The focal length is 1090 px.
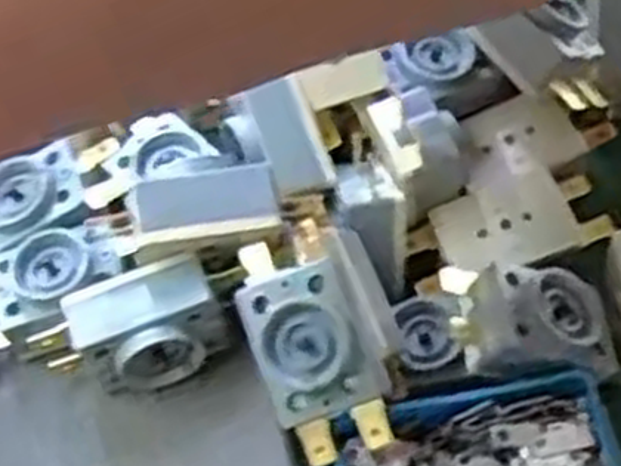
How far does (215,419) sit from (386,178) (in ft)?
0.28

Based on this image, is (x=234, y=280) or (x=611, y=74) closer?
(x=234, y=280)

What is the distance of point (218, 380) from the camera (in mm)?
293

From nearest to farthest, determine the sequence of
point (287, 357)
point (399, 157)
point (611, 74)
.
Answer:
point (287, 357) → point (399, 157) → point (611, 74)

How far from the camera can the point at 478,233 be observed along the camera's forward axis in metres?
0.32

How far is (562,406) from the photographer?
0.29 metres

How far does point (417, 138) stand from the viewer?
1.012 ft

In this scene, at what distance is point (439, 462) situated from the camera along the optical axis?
0.29 metres

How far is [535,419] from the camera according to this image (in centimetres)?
28.6

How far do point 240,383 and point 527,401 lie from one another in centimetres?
7.5

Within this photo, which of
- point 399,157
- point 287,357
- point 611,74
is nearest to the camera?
point 287,357

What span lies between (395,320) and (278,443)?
5.2 centimetres

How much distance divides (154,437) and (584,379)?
4.47 inches

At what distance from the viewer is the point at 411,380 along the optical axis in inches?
11.89

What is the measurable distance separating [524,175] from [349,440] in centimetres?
9.8

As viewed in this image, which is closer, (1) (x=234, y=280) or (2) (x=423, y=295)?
(1) (x=234, y=280)

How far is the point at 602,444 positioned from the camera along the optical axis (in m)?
0.28

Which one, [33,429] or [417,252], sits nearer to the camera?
[33,429]

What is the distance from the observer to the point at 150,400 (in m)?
0.29

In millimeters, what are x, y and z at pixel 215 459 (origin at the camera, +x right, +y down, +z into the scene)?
(-25, 58, 280)

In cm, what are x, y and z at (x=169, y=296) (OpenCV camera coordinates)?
(-3.6, 1.6, 27.7)

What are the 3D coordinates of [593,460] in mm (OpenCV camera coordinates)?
(71, 57, 279)

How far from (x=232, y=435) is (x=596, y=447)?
92 mm
